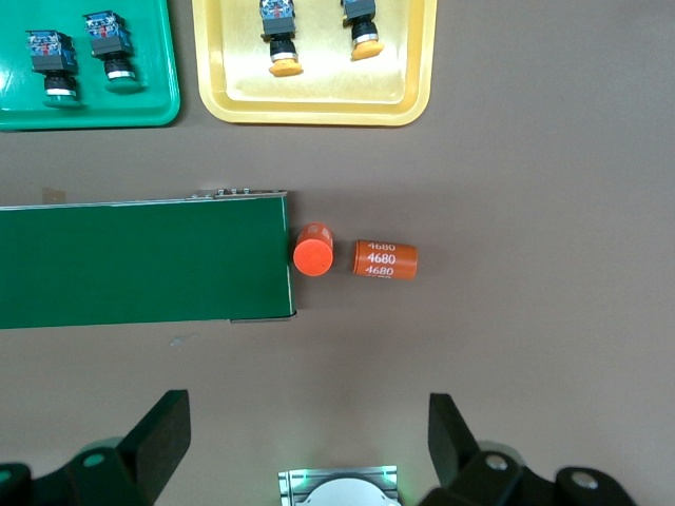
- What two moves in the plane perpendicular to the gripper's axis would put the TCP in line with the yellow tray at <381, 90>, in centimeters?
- The gripper should go 6.4 centimeters to the right and 22.0 centimeters up.
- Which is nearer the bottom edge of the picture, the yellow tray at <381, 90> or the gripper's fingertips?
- The gripper's fingertips are closer to the bottom edge than the yellow tray at <381, 90>.
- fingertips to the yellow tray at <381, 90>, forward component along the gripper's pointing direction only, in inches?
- Estimated 14.1 inches.
